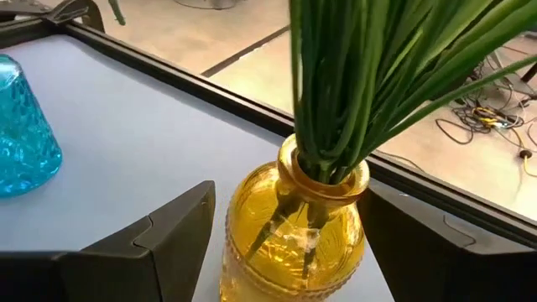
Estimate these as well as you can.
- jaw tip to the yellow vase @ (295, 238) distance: 0.7 in.
